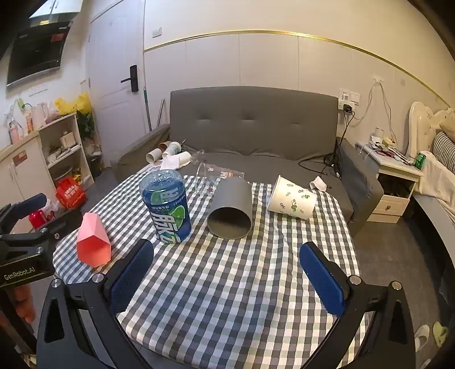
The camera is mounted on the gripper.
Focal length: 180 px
After rotating the frame by 180°, which direction from the white paper cup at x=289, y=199, left or right, would you look to find the blue bottle at x=161, y=188? Right.
If the image were wrongly displayed as its mirror image, which way would one look from the white paper cup to find the blue bottle at x=161, y=188, right or left? Right.
